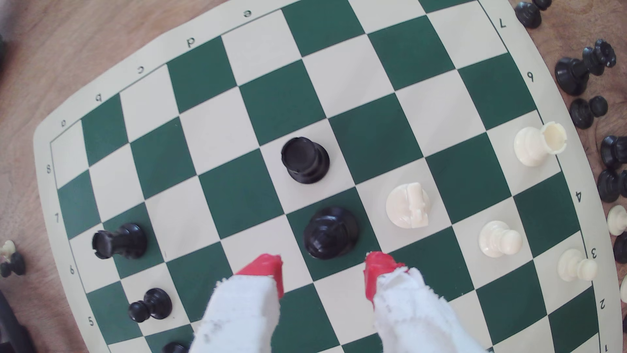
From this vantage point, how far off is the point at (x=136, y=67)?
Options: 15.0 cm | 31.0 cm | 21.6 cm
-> 21.6 cm
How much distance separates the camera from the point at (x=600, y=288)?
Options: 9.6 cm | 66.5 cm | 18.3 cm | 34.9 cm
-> 18.3 cm
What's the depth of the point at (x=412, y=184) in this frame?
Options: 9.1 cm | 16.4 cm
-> 16.4 cm
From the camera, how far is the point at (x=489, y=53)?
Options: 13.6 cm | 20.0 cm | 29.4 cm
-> 20.0 cm
